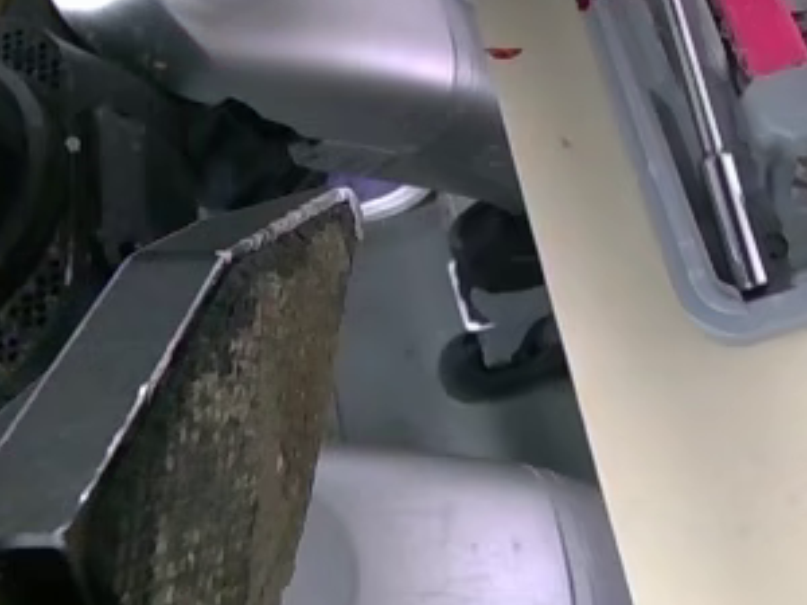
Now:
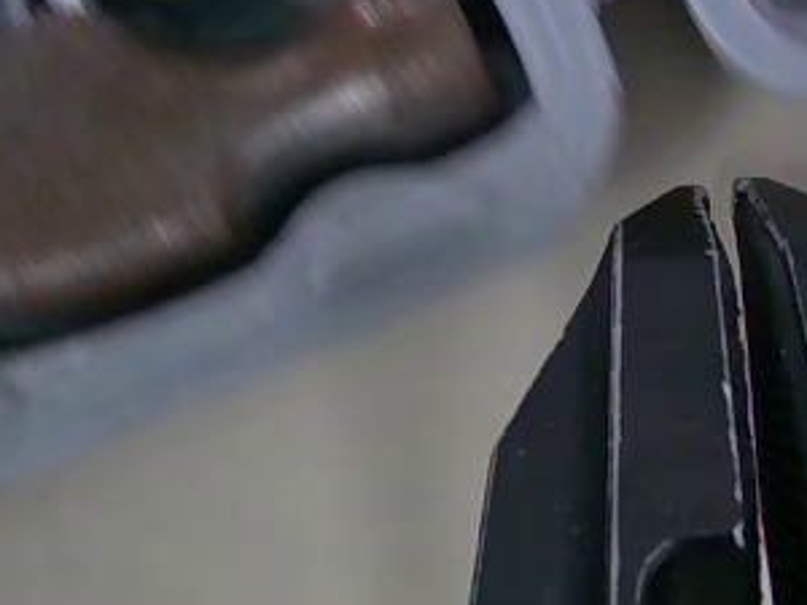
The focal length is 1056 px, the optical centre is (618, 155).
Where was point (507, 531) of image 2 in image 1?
on the gripper
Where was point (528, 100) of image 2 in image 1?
out of view
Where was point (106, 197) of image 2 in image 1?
out of view
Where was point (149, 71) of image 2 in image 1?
out of view
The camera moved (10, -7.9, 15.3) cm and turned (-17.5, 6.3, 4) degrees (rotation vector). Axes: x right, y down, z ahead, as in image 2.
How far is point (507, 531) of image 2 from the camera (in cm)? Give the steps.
In image 1: it moves with the camera, so can't triangulate
Depth by eye ≈ 6.1 cm
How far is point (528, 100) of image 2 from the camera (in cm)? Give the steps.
In image 1: out of view, so can't triangulate
Depth by eye ≈ 9.6 cm
